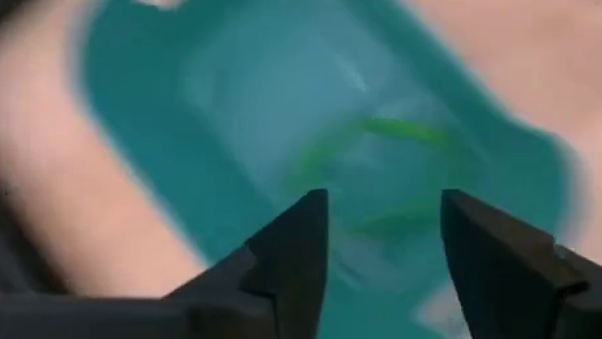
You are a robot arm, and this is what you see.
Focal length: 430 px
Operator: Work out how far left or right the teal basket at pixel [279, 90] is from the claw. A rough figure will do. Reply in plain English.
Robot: Lining my fingers up with the teal basket takes a sideways move of 39 millimetres to the left.
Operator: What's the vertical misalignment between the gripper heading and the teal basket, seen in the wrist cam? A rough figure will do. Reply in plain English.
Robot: Looking through the wrist camera, the vertical separation between the gripper's forward line and the teal basket is 13 millimetres up.
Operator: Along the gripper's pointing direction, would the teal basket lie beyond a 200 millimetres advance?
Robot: Nope.
